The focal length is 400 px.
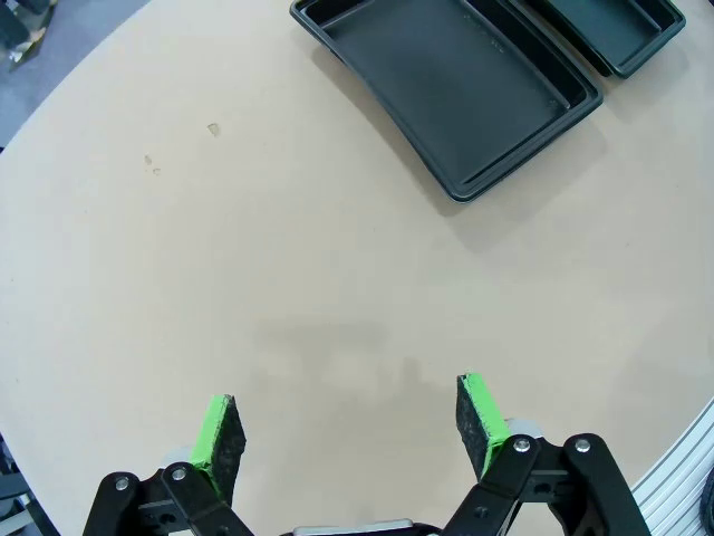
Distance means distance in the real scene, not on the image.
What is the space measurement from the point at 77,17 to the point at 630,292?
6.079ft

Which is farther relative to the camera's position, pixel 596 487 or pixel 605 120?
pixel 605 120

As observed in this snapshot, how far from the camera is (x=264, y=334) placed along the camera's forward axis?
0.253m

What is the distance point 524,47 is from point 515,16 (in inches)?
1.00

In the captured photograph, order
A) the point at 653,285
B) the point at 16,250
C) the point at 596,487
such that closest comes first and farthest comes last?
the point at 596,487 < the point at 653,285 < the point at 16,250

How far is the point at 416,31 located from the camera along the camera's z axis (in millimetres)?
264

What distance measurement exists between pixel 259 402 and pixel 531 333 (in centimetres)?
18.2

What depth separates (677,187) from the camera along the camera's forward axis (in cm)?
24.0

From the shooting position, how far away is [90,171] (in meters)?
0.276

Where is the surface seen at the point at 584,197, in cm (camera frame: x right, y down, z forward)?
(15.8, -5.3, 24.6)

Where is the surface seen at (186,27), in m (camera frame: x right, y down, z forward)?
(-0.147, -0.213, 0.283)

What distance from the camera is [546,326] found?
24.0 centimetres

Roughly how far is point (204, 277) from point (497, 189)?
20.4 cm

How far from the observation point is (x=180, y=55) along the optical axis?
0.280 meters

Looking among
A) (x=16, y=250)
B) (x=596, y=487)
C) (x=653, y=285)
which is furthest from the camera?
(x=16, y=250)

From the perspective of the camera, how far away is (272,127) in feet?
0.873

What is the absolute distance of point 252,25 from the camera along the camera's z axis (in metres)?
0.277

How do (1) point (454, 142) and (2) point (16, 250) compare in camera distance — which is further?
(2) point (16, 250)

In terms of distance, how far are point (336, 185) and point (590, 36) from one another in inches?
9.80

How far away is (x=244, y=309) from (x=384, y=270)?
0.094 metres

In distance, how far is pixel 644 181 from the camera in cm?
24.3

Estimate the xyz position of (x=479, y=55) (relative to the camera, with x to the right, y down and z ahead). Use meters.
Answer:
(0.091, -0.161, 0.259)

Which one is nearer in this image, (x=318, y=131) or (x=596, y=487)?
(x=596, y=487)
